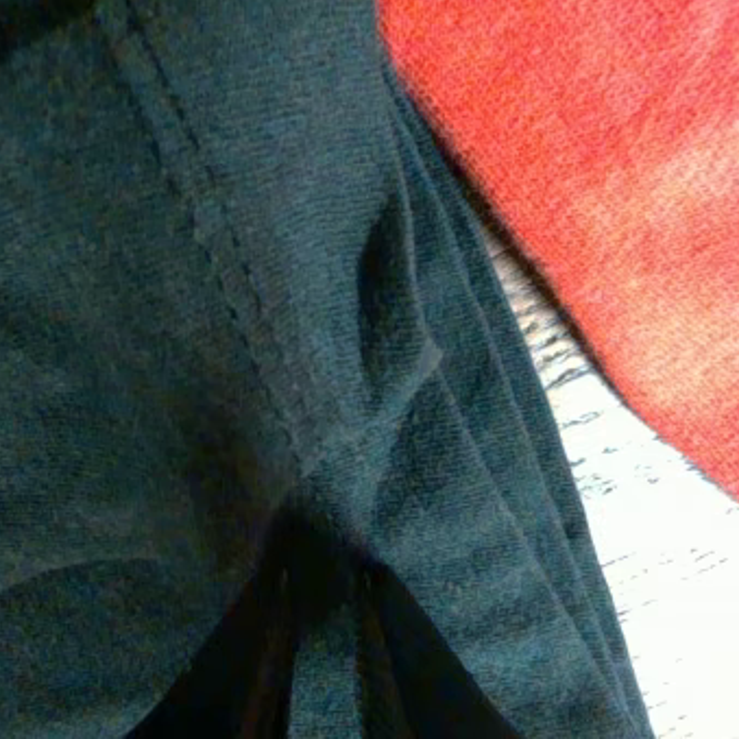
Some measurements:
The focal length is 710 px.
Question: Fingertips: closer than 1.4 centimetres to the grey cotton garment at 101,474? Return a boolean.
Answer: false

